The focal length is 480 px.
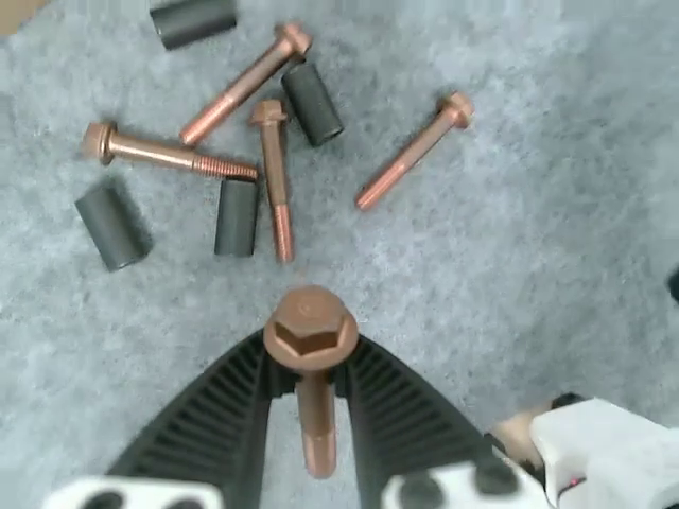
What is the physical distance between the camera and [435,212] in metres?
0.253

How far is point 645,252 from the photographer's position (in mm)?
277

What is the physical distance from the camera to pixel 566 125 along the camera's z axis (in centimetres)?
26.3

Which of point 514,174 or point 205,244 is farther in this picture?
point 514,174

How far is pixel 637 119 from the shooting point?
27.1cm

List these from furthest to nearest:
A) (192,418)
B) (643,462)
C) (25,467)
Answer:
1. (25,467)
2. (643,462)
3. (192,418)

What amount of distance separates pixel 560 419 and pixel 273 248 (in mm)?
149

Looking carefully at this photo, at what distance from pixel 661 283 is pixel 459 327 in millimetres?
127

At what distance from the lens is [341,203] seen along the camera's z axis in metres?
0.244

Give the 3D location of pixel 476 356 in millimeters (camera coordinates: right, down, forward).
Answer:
(76, 56, 261)

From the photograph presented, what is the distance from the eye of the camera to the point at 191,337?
9.18 inches

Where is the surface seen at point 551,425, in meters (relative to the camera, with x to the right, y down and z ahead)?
(0.059, 0.048, 0.134)

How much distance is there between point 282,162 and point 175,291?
80 mm

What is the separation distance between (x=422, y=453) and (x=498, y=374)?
198 mm

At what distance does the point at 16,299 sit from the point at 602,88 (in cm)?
31.6

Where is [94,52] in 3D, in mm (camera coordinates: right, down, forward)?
(-111, -92, 219)

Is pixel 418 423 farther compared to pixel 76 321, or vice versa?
pixel 76 321

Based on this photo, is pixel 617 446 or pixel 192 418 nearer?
pixel 192 418

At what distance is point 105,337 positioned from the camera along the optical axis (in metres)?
0.226

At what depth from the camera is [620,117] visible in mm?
269

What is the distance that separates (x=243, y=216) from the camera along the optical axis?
8.67 inches

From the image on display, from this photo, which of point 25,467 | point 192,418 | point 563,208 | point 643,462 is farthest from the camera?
point 563,208

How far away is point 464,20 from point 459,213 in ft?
0.326
